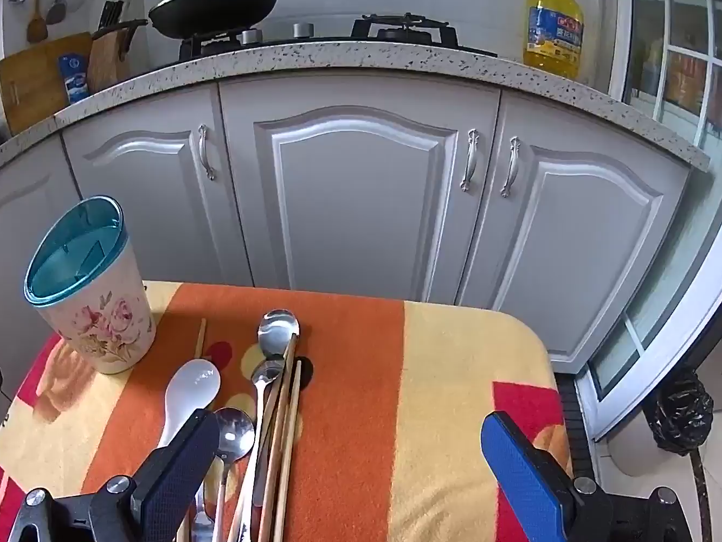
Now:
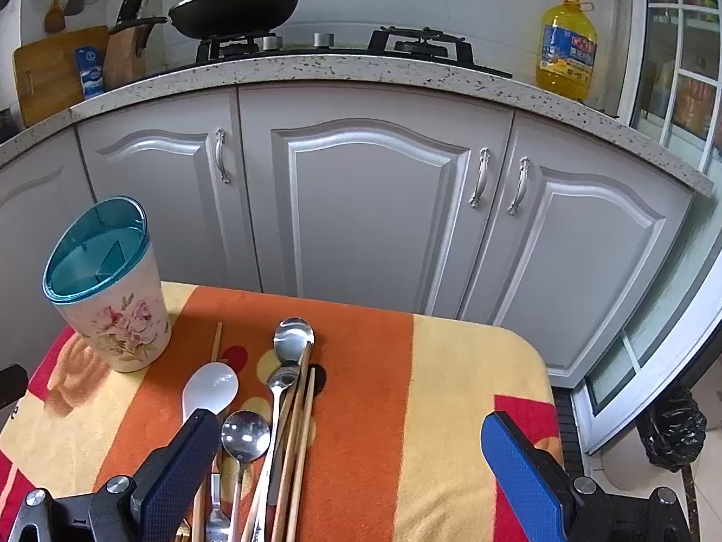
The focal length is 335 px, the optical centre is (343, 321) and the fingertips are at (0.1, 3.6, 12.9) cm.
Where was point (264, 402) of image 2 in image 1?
[248, 398]
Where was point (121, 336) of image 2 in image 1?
[102, 336]
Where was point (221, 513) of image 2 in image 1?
[206, 515]
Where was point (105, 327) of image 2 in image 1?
[85, 328]
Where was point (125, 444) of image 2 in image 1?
[111, 446]
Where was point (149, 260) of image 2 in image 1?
[127, 257]
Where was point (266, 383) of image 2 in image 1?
[250, 378]
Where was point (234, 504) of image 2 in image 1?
[218, 506]
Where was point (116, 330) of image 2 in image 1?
[96, 330]
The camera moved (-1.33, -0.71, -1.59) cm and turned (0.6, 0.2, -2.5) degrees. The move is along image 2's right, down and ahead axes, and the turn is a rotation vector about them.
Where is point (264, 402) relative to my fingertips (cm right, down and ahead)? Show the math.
Match in image 1: (248, 398)
Lens distortion: small
Corrected for the turn = (248, 398) rotated by (-0.6, -0.2, 2.5) degrees = (243, 398)
Shift in x = 243 - 264 = -21 px
Pixels from centre = 243 - 343 = -100 px
Depth = (focal length * move right - pixels from centre * move ahead) / shift = (335 * (-1.33) - (-100) * (-1.59)) / (-21) = (-445.55 - 159) / (-21) = -604.55 / (-21) = 28.8 cm
Right of the camera ~ -7.1 cm
Down from the camera ~ 7.3 cm
From the fingertips = (right, down, depth) - fingertips = (-7.1, 7.3, 28.8) - (0.1, 3.6, 12.9) = (-7.2, 3.7, 15.9) cm
Is that point where the fingertips would close? no
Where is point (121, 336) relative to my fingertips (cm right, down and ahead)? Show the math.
Match in image 1: (102, 336)
Lens distortion: too large to triangulate
Estimated depth ~ 25.7 cm
Right of the camera ~ -20.4 cm
Down from the camera ~ 1.3 cm
From the fingertips = (right, down, depth) - fingertips = (-20.4, 1.3, 25.7) - (0.1, 3.6, 12.9) = (-20.5, -2.3, 12.8) cm
Is that point where the fingertips would close? no
